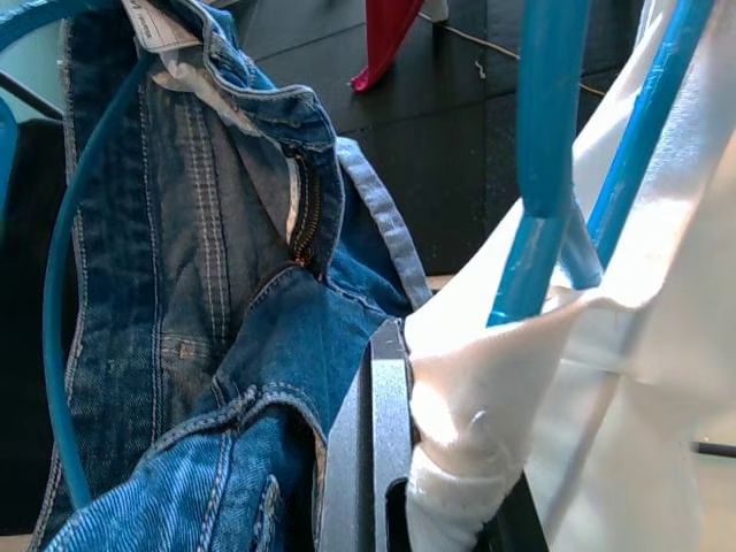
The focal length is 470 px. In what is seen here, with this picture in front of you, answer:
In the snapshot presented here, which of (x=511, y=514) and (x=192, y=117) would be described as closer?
(x=511, y=514)

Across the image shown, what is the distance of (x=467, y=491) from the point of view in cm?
6.3

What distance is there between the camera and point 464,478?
0.063 metres

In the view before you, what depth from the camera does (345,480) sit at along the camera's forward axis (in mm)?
66

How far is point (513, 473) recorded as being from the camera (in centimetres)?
6.4

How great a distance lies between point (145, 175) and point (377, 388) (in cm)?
22.7

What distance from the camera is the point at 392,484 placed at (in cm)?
6.5

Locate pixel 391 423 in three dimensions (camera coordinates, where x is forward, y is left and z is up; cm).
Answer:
(6.9, -0.3, -2.3)

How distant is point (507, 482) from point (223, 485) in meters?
0.091

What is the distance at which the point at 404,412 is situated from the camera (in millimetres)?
70

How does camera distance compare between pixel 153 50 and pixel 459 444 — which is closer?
pixel 459 444

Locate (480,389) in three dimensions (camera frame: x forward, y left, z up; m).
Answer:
(0.065, -0.015, -0.016)

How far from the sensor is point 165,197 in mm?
253

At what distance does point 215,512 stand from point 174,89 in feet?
0.679

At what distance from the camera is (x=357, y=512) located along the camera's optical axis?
0.063 meters

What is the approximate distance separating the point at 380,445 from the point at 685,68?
3.83 inches

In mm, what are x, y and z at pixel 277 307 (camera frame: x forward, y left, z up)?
(217, 43, -17)

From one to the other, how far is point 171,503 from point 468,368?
0.090m

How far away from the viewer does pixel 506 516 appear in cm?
6.2
